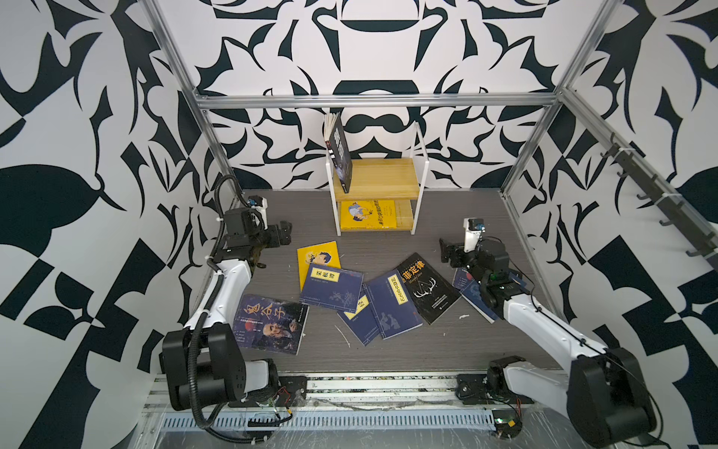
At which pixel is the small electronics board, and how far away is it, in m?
(508, 424), 0.713 m
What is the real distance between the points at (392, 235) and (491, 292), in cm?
48.4
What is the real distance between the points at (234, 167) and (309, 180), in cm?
31.9
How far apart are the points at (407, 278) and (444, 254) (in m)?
0.211
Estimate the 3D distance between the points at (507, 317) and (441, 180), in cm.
75.6
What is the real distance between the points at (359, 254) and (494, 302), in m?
0.502
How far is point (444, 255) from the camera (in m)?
0.792
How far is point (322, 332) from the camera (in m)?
0.865
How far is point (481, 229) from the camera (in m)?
0.719
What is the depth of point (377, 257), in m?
1.026
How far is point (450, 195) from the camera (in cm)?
126.5
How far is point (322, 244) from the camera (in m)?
1.013
